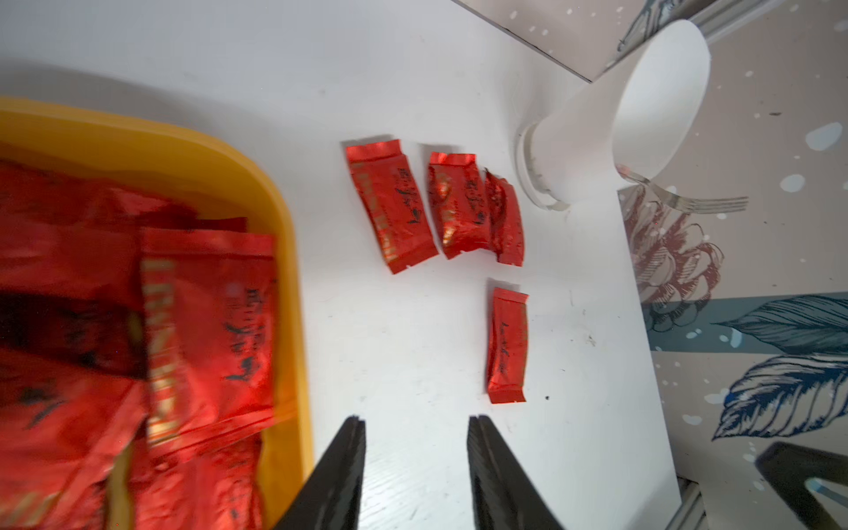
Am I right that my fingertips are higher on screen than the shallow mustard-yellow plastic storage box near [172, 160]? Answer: No
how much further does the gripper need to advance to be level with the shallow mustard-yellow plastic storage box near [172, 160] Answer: 3.4 inches
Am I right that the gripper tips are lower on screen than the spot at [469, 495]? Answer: No
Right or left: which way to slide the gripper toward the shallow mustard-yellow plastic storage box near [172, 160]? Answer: Left
